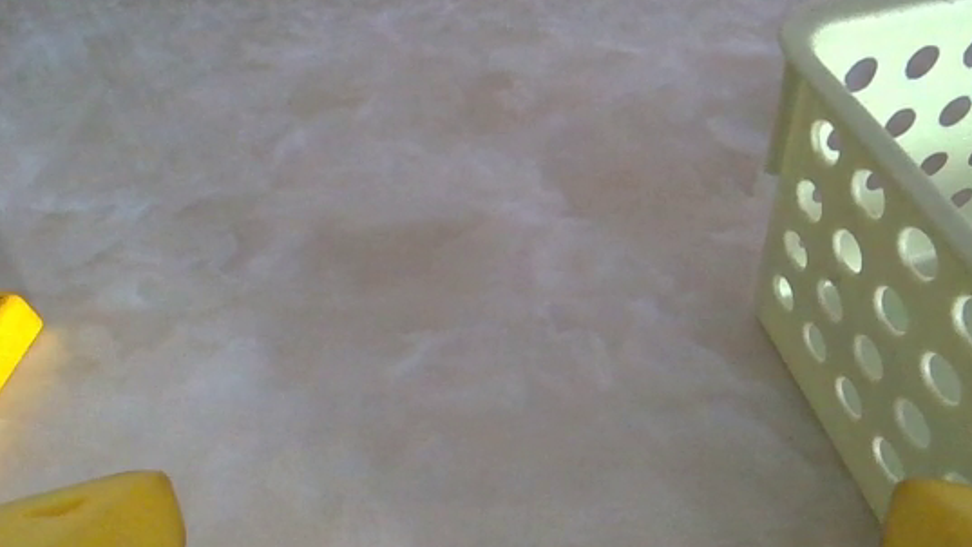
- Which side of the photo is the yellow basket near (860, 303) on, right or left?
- right
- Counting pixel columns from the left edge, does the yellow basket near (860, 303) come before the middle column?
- no
